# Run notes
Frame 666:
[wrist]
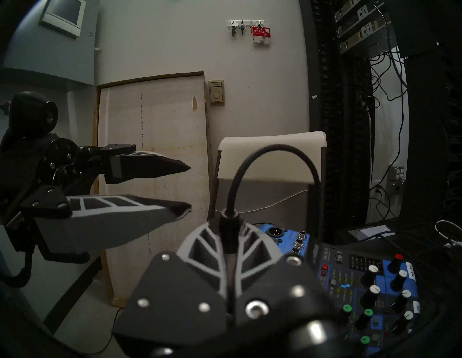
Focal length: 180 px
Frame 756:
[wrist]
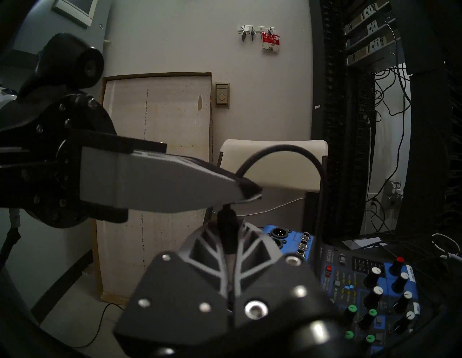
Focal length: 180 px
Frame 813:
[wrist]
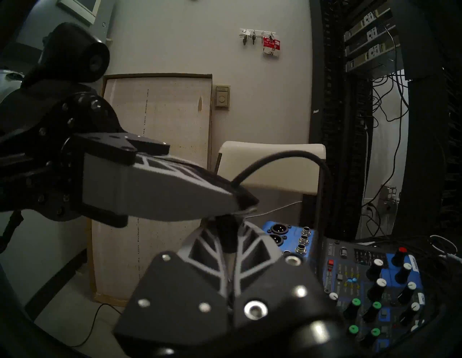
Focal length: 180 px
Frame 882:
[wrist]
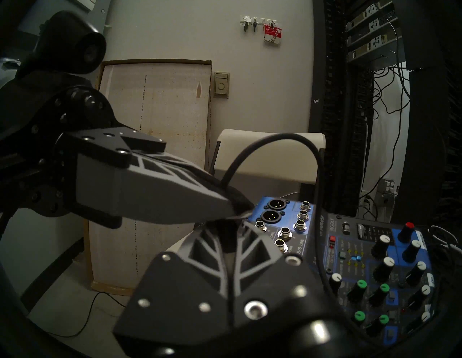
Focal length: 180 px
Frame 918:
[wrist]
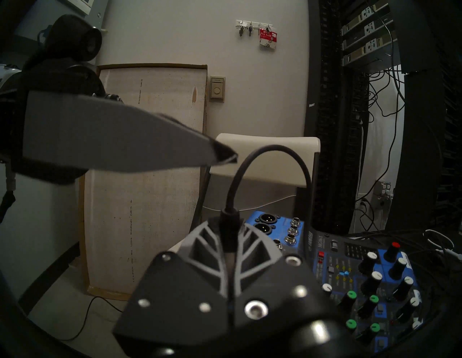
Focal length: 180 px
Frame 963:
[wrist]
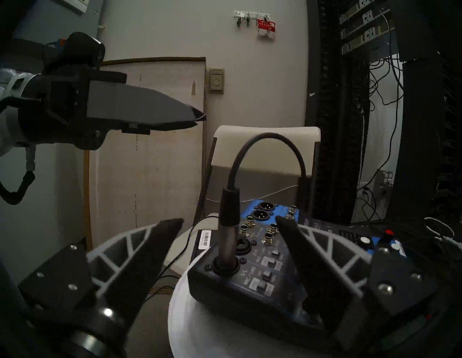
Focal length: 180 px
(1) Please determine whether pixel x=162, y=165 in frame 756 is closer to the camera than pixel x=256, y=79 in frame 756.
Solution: yep
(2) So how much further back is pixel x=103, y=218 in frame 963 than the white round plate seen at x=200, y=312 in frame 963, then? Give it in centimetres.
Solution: 71.9 centimetres farther.
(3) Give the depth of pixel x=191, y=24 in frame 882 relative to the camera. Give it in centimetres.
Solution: That's 87.7 centimetres.
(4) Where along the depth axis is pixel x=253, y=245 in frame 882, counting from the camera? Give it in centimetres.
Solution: That's 8.6 centimetres.
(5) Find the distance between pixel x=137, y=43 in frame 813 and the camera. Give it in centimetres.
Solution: Around 91.0 centimetres.
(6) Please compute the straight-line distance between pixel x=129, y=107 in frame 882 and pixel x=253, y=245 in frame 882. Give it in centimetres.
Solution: Close to 98.9 centimetres.
